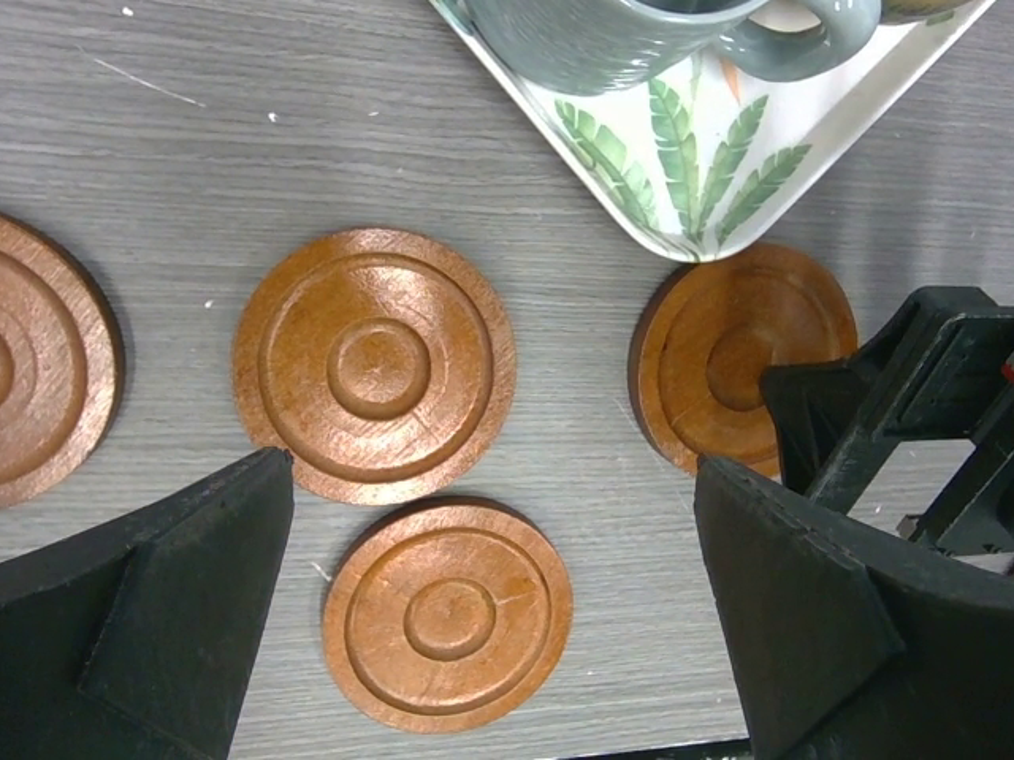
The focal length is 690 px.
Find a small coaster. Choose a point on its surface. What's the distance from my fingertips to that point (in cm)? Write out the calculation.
Where the fingertips would meet: at (492, 466), depth ~ 14.9 cm
Small coaster: at (450, 597), depth ~ 29.7 cm
Ahead = object depth - fingertip depth = 29.7 - 14.9 = 14.8 cm
Right of the fingertips ~ -2.0 cm
Down from the fingertips ~ 7.5 cm
Straight-line distance = sqrt(ahead**2 + right**2 + down**2) = sqrt(14.8**2 + (-2.0)**2 + 7.5**2) = 16.7 cm
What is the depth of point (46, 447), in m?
0.246
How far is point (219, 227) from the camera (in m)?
0.252
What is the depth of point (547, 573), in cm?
30.3
